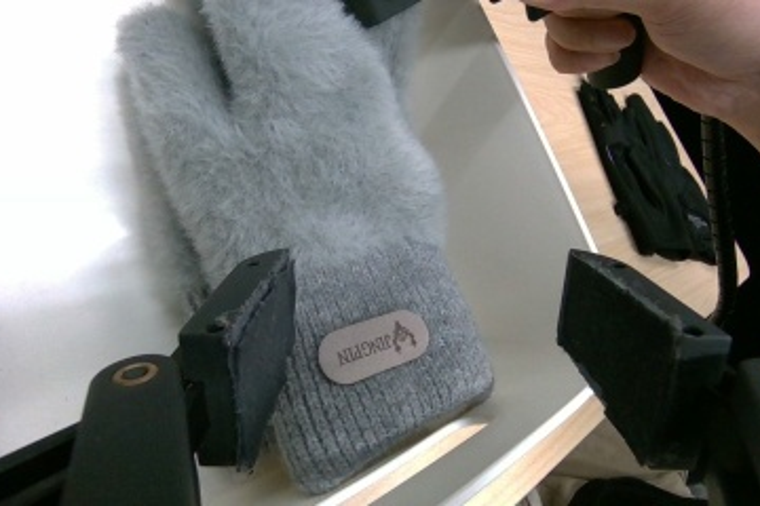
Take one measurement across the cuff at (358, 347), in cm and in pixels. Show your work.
True size ≈ 6.2 cm
Opposite edges: (319, 265), (402, 438)
Size in pixels = √((402 − 319)² + (438 − 265)²) = 192 px
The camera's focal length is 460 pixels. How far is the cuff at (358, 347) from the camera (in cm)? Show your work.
Distance = focal length × true size ÷ size in pixels = 460 × 6.2 ÷ 192 = 14.9 cm
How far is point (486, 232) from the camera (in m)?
0.209
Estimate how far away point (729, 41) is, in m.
0.176
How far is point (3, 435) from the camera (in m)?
0.136
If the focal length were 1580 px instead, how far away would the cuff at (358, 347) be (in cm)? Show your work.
Distance = focal length × true size ÷ size in pixels = 1580 × 6.2 ÷ 192 = 51.0 cm
